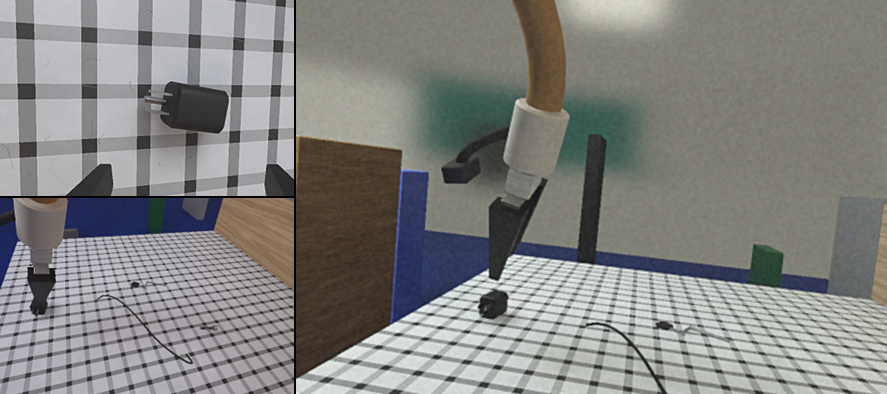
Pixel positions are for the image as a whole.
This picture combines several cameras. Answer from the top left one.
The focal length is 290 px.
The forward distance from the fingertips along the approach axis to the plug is 6 cm.
